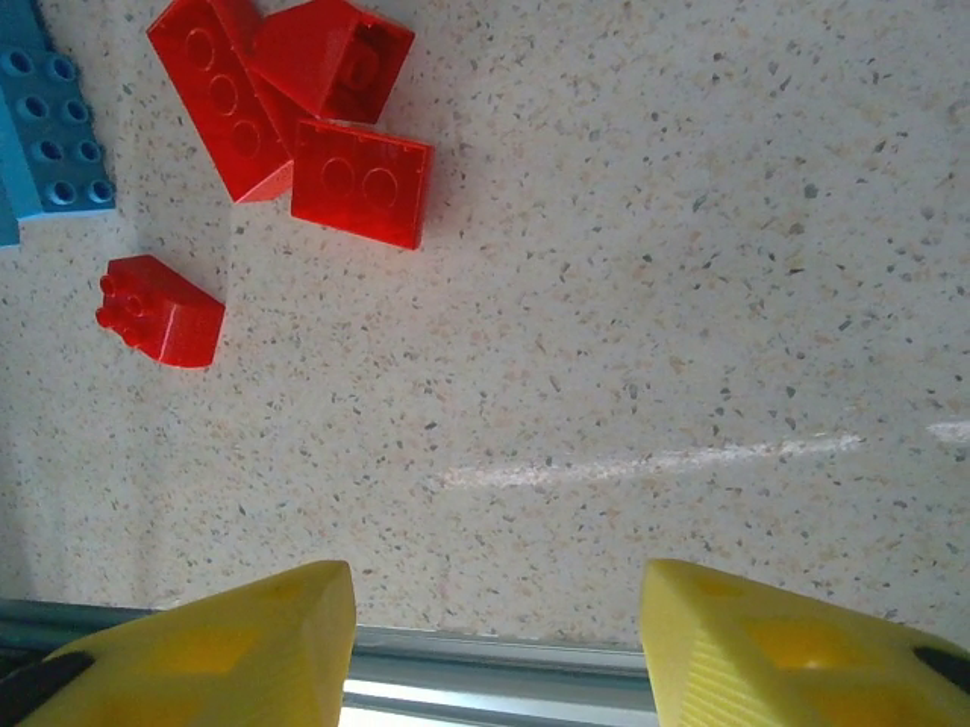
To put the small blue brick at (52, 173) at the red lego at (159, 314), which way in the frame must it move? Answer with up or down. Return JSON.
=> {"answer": "down"}
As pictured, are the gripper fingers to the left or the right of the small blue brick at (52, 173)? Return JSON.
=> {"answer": "right"}
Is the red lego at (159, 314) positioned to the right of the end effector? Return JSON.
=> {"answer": false}
